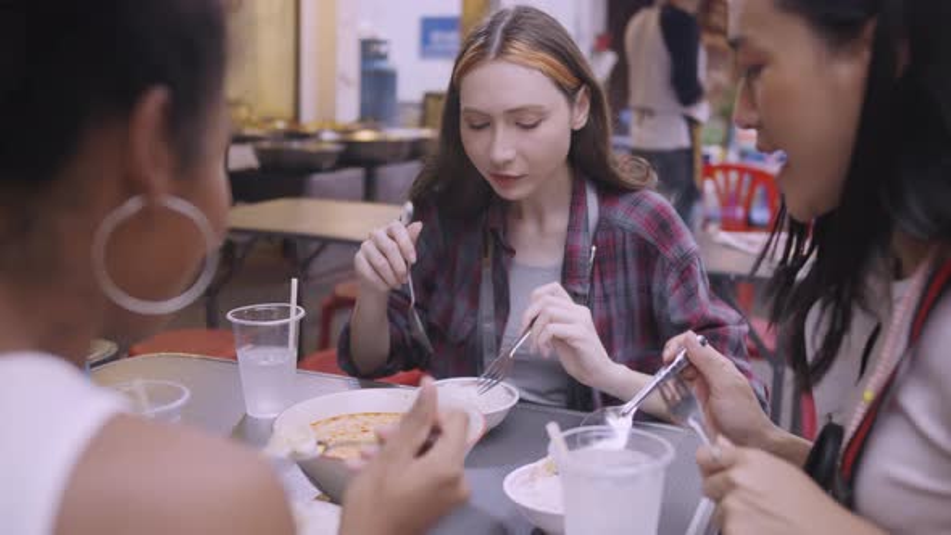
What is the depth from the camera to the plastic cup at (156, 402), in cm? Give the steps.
Edge pixels: (112, 387), (188, 401)
Physical size across the line of sight ≈ 10.0 cm
Size in the image = sqrt((188 - 112)^2 + (401 - 387)^2) = 77 px
Focal length ≈ 830 px
Depth = focal length * physical size / size in the image = 830 * 10.0 / 77 = 107.8 cm
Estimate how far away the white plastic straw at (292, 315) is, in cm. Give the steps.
Edge pixels: (295, 277), (291, 350)
Physical size across the line of sight ≈ 12.2 cm
Size in the image = sqrt((295 - 291)^2 + (350 - 277)^2) = 73 px
Depth = focal length * physical size / size in the image = 830 * 12.2 / 73 = 138.7 cm
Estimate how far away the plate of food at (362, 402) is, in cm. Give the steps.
Edge pixels: (301, 467), (470, 401)
Physical size across the line of sight ≈ 26.2 cm
Size in the image = sqrt((470 - 301)^2 + (467 - 401)^2) = 181 px
Depth = focal length * physical size / size in the image = 830 * 26.2 / 181 = 120.1 cm
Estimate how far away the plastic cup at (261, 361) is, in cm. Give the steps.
Edge pixels: (265, 303), (265, 419)
Physical size across the line of sight ≈ 18.9 cm
Size in the image = 419 - 303 = 116 px
Depth = focal length * physical size / size in the image = 830 * 18.9 / 116 = 135.2 cm
